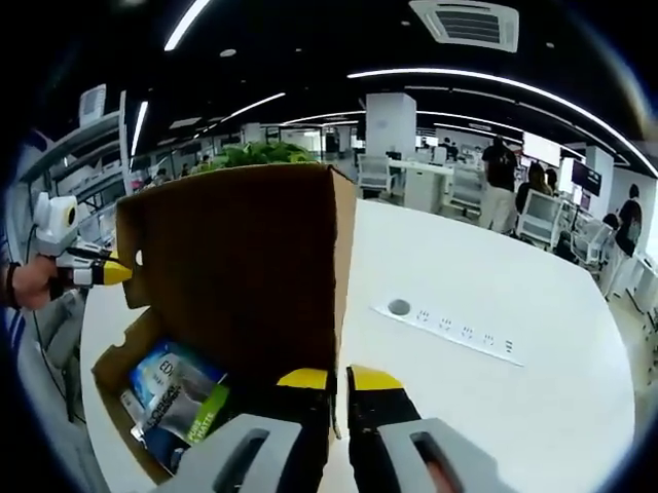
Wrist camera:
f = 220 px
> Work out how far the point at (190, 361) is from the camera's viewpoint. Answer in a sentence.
The camera is 0.20 m from the point at (190, 361).
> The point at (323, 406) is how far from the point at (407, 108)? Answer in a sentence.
I'd say 5.93 m.
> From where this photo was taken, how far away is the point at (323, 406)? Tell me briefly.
Approximately 0.07 m.
